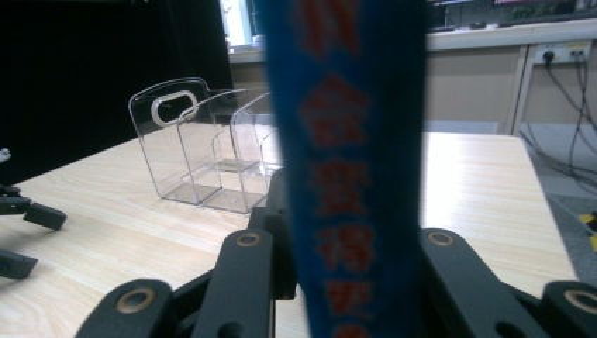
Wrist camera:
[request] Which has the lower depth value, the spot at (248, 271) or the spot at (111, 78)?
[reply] The spot at (248, 271).
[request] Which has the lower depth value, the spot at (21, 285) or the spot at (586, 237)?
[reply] The spot at (21, 285).
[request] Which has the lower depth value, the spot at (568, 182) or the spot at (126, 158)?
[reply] The spot at (126, 158).
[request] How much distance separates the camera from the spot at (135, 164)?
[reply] 587 mm.
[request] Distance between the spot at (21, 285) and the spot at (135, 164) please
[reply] 313 mm.
